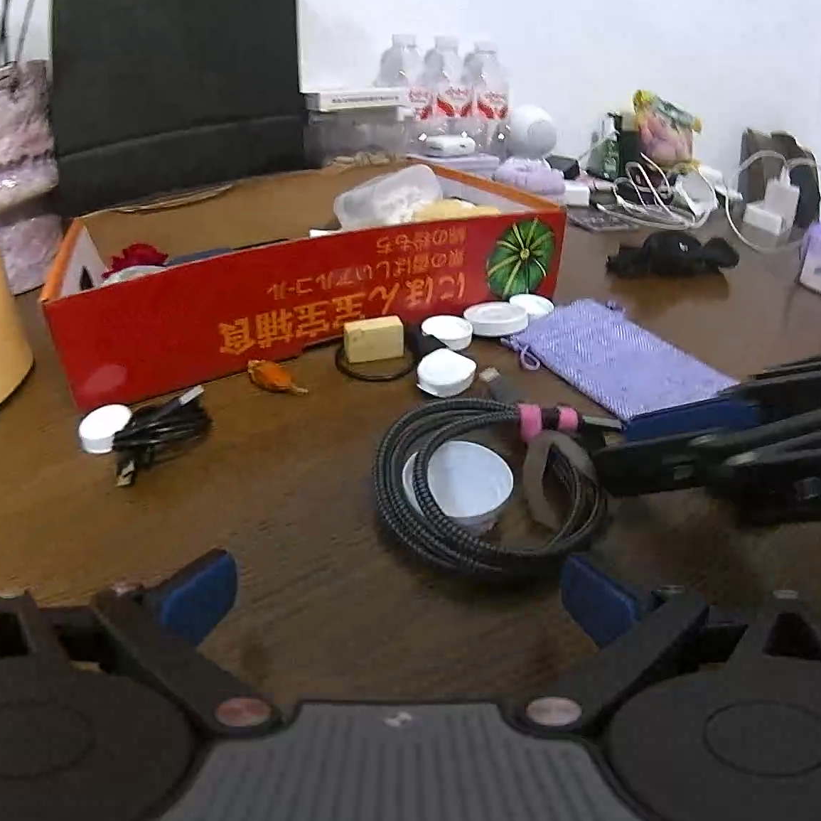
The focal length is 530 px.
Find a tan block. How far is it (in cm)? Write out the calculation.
Location: (375, 339)
Edges: (342, 347), (404, 336)
Size in pixels = √((404 − 342)² + (347 − 336)²) = 63 px
Physical size ≈ 3.5 cm
Depth = focal length × physical size ÷ size in pixels = 530 × 3.5 ÷ 63 = 29.4 cm
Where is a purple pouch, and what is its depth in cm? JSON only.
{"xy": [613, 364], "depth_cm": 29.2}
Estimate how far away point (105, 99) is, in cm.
37.3
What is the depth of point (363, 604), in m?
0.171
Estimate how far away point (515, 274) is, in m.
0.340
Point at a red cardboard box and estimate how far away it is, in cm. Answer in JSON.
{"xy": [315, 318], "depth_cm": 29.0}
